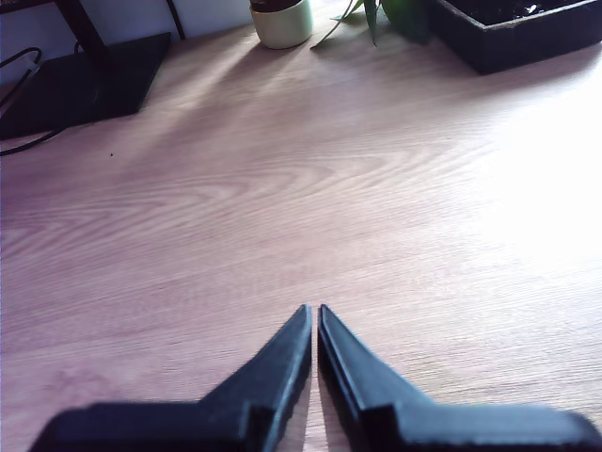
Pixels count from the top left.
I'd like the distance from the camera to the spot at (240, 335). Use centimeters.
Its depth is about 23 cm.

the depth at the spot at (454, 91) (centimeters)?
It's 34 cm away.

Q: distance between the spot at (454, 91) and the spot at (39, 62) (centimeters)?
Around 53 cm, point to point.

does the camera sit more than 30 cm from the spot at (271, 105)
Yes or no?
yes

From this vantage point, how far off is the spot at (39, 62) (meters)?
Depth: 0.56 m.

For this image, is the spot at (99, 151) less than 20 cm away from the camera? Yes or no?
no

